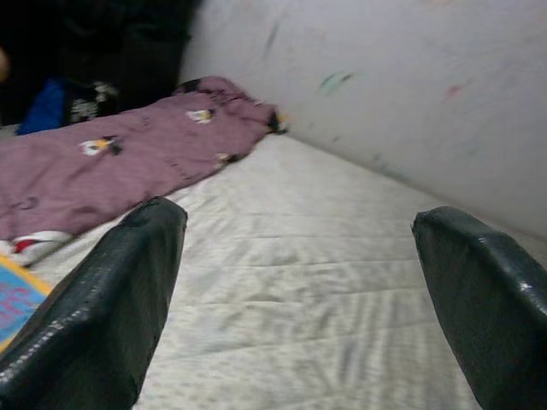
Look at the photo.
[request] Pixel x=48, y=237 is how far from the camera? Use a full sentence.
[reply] The distance from the camera to pixel x=48, y=237 is 23.1 inches.
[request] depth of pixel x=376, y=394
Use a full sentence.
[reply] Pixel x=376, y=394 has a depth from the camera of 20.7 inches.
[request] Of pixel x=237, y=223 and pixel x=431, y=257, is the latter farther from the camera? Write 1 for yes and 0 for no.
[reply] 0
